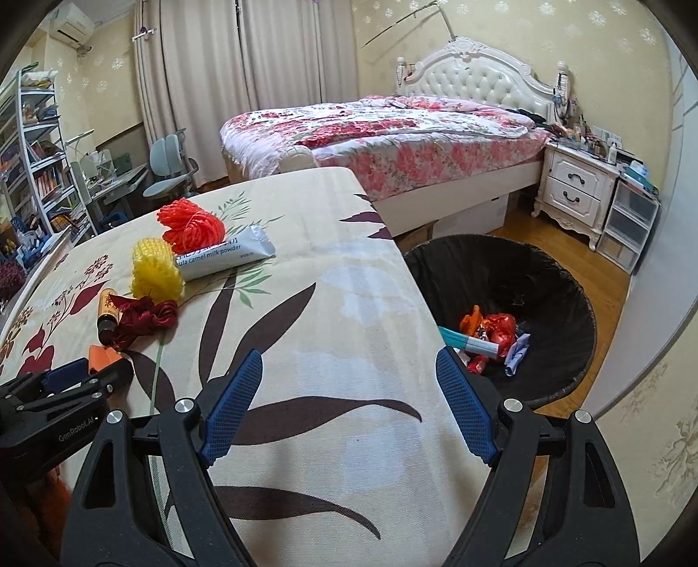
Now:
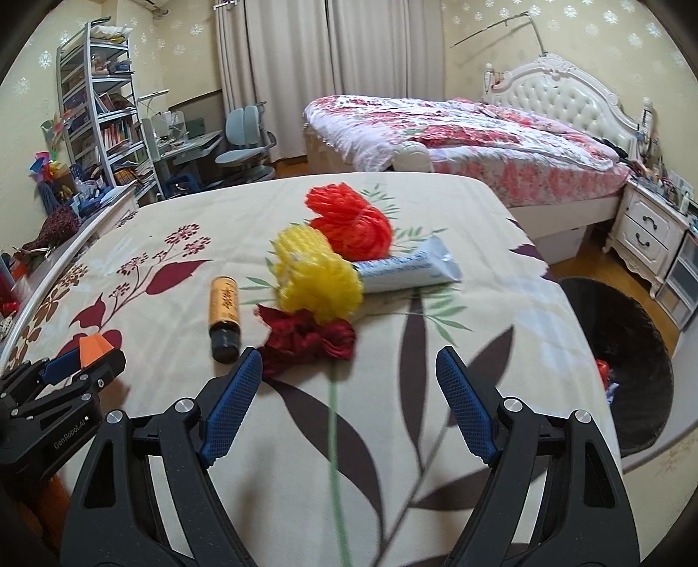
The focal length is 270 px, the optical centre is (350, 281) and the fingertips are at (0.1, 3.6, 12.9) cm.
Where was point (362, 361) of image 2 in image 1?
[181, 328]
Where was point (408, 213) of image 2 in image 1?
[256, 210]
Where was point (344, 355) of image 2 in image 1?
[165, 324]
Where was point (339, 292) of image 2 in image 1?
[163, 278]
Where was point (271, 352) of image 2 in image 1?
[121, 327]
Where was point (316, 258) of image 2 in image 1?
[140, 256]
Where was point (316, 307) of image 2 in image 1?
[151, 292]
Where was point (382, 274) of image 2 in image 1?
[194, 260]
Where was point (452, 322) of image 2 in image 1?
[255, 289]
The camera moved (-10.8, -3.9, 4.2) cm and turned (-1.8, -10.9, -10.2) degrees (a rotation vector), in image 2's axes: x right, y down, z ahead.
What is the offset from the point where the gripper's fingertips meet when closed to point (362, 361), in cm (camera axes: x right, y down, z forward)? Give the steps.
Same point in image 1: (181, 328)
Lens distortion: too large to triangulate
Estimated depth ≈ 16.1 cm
Right of the camera ≈ 0.8 cm
Down from the camera ≈ 4.9 cm
Offset = (right, down, depth) − fingertips = (0.8, 4.9, 16.1) − (0.1, 3.6, 12.9) = (0.7, 1.3, 3.2) cm
If I closed now, would that point be between the fingertips? no
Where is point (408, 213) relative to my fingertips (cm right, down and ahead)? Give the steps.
Same point in image 1: (256, 210)
Lens distortion: too large to triangulate
Estimated depth ≈ 30.4 cm
Right of the camera ≈ 6.9 cm
Down from the camera ≈ -8.0 cm
Offset = (right, down, depth) − fingertips = (6.9, -8.0, 30.4) − (0.1, 3.6, 12.9) = (6.8, -11.6, 17.5) cm
If I closed now, would that point be between the fingertips? no
